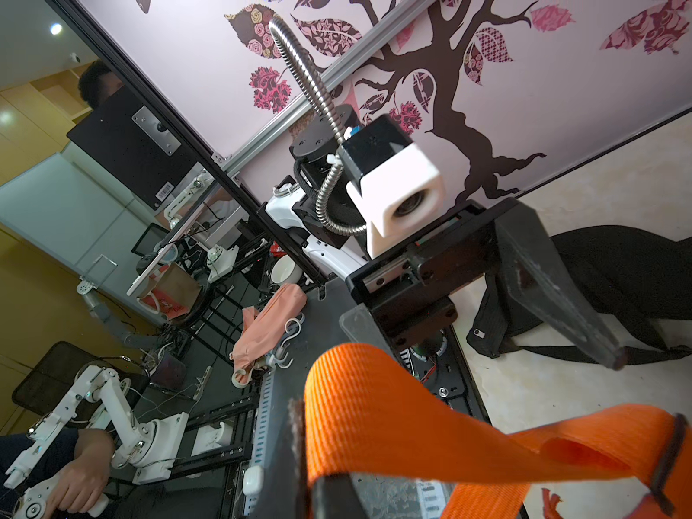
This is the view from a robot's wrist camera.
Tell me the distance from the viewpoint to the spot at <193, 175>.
73 cm
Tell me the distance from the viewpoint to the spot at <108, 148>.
59 cm
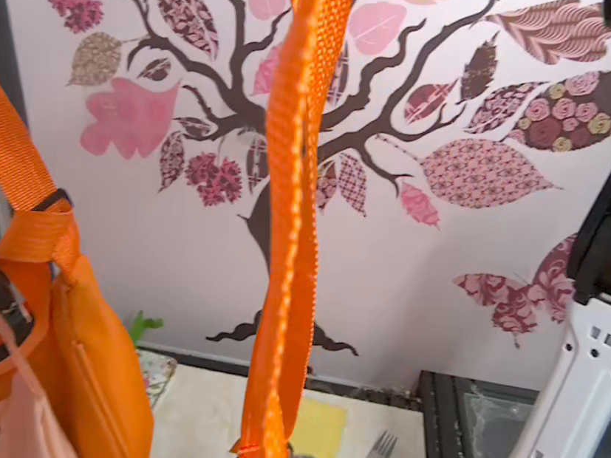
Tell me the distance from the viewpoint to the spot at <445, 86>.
63 cm
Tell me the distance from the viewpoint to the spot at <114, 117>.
71 cm
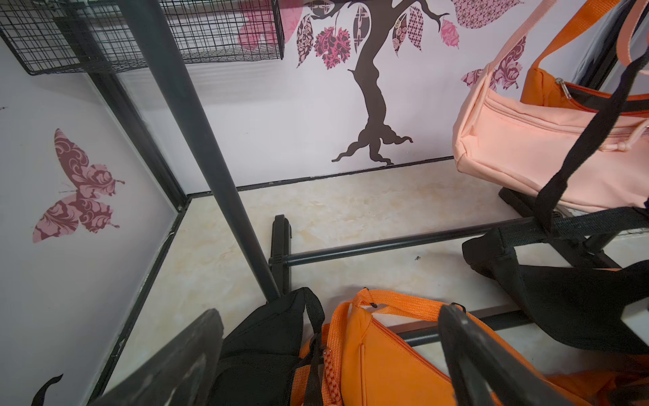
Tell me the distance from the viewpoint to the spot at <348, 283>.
43 cm
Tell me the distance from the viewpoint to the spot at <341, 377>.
29 cm
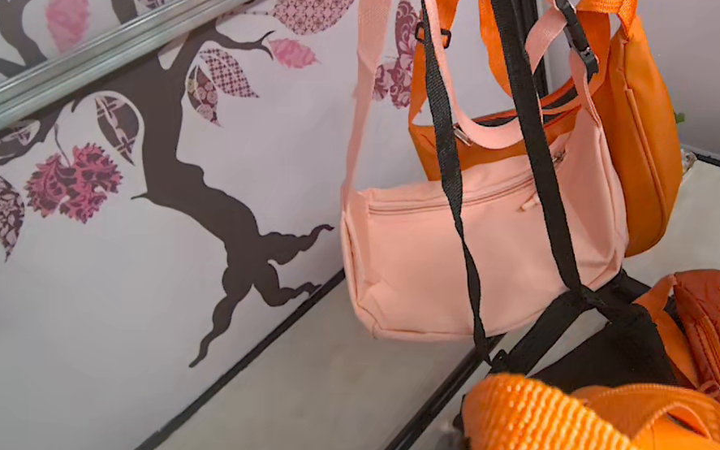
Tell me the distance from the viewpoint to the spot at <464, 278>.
46 cm
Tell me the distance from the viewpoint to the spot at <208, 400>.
79 cm
